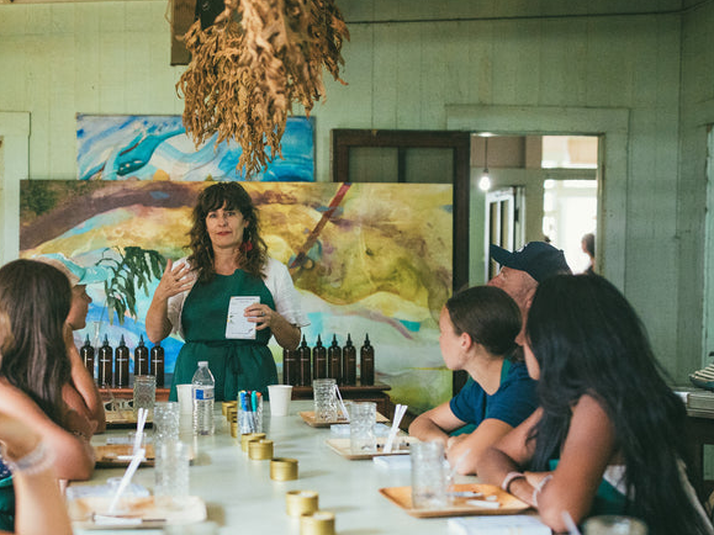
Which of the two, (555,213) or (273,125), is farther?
(555,213)

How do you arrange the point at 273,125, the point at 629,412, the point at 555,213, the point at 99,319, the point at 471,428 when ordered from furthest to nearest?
the point at 555,213
the point at 99,319
the point at 471,428
the point at 273,125
the point at 629,412

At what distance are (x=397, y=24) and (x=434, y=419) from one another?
11.4ft

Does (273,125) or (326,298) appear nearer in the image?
(273,125)

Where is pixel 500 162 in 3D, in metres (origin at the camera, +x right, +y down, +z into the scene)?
(1.38, -1.02, 10.25)

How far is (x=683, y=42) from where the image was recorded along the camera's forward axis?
6717 mm

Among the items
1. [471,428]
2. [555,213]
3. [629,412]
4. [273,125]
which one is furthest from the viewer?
[555,213]

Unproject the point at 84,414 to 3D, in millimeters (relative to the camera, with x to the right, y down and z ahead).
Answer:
(-908, 490, 3349)

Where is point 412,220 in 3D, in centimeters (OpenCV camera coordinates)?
(33, -29, 635)

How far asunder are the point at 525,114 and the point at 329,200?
4.53ft

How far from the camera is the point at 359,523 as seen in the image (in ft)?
7.27

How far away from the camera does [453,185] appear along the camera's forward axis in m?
6.47

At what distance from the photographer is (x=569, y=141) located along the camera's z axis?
11.6 meters

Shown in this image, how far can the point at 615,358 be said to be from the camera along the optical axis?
2.32 metres

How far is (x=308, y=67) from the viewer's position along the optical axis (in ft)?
8.52

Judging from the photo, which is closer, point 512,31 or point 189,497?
point 189,497

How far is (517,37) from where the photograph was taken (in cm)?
662

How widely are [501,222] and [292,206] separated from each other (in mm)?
3344

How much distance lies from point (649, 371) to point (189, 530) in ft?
4.17

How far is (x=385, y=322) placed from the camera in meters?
6.25

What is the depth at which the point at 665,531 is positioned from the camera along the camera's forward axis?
222cm

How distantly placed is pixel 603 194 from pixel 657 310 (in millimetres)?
809

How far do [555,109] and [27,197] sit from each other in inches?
130
